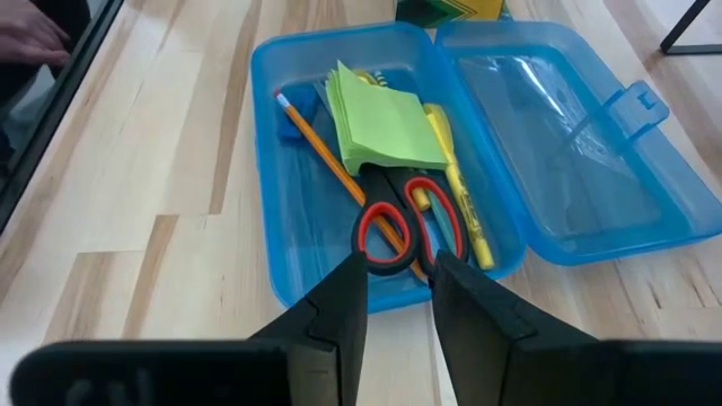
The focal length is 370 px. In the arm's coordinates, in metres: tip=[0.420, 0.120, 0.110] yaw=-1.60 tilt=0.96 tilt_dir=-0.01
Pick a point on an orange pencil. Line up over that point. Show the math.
Orange pencil: at (328, 159)
Going straight down, the gripper lands at: (388, 353)
Gap right in the image ≈ -0.038 m
Gap up in the image ≈ 0.127 m
Image right, in the arm's axes = (cos(yaw), sin(yaw)) = (cos(-1.60), sin(-1.60)) = (-0.029, -1.000)
Image up, in the arm's axes = (-sin(yaw), cos(yaw)) = (1.000, -0.029)
Move = gap right × image right + gap up × image up = -0.038 × (-0.029, -1.000) + 0.127 × (1.000, -0.029) = (0.128, 0.034) m
New position = tip + move = (0.420, 0.120) + (0.128, 0.034) = (0.548, 0.154) m
Length of the move = √(0.128² + 0.034²) = 0.132 m
Already lined up (within 0.02 m)? 0.132 ≥ 0.02, so no
